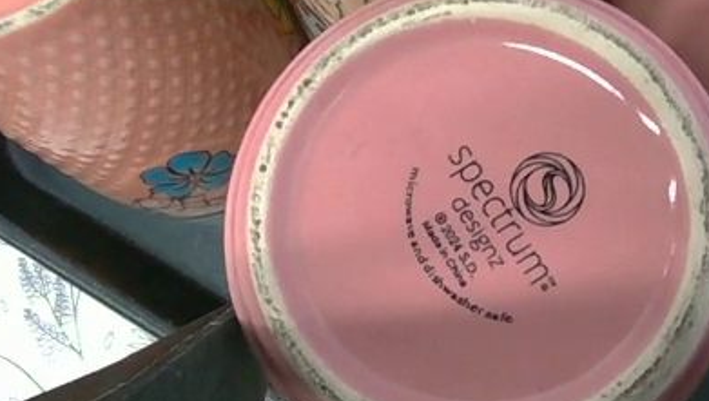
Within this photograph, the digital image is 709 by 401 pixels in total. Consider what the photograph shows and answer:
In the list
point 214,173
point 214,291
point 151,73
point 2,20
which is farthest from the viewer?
point 214,291

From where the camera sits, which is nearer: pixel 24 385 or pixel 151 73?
pixel 151 73

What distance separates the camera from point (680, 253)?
0.115m

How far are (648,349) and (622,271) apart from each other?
0.013m

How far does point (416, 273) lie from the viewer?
0.409 ft

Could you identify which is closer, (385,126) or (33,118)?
(385,126)

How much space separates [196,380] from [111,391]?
18 millimetres

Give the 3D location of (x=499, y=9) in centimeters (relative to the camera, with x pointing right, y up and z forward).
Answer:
(2.4, 3.1, 12.7)

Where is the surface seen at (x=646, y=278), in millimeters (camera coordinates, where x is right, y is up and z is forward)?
(45, -12, 115)

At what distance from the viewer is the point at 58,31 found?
0.163 metres

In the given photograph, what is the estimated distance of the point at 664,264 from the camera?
0.378 ft

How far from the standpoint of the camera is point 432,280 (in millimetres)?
124

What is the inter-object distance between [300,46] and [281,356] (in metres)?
0.128

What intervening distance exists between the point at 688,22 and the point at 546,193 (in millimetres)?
99

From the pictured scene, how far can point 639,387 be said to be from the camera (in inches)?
4.42

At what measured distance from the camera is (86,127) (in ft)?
0.617

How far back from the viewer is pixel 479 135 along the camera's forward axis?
0.416 ft

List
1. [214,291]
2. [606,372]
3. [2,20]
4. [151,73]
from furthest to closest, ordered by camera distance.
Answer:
[214,291] → [151,73] → [2,20] → [606,372]

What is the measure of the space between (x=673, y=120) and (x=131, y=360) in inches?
3.46

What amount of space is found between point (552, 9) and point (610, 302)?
48 millimetres

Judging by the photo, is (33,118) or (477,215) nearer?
(477,215)

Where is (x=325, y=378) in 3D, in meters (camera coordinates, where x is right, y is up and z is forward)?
(-0.004, -0.027, 0.123)

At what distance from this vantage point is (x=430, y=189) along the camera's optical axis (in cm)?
12.7
